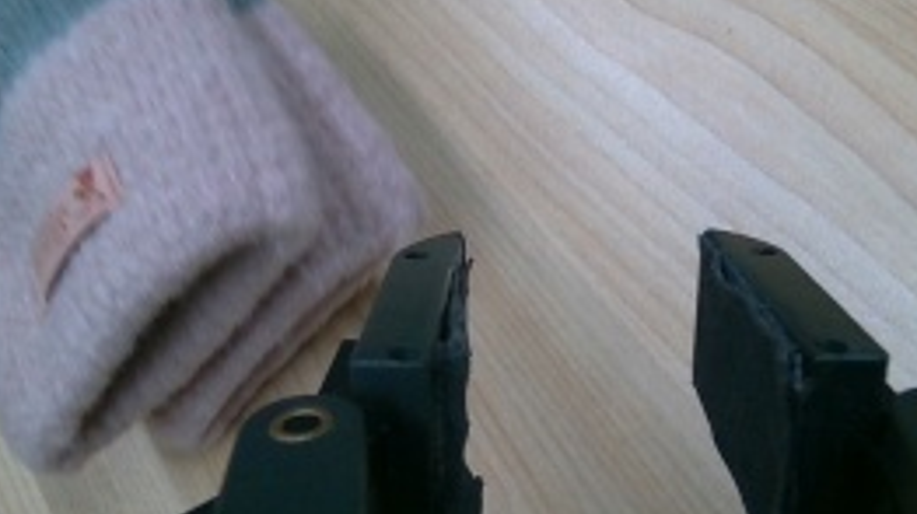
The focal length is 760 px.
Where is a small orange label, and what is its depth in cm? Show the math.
Location: (85, 204)
Edges: (36, 271), (114, 168)
Apparent size = sqrt((114 - 36)**2 + (271 - 168)**2) = 129 px
True size ~ 2.2 cm
Distance = focal length * true size / apparent size = 760 * 2.2 / 129 = 13.0 cm
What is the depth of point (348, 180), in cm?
15.2
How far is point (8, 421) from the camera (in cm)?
13.2
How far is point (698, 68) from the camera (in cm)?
18.4
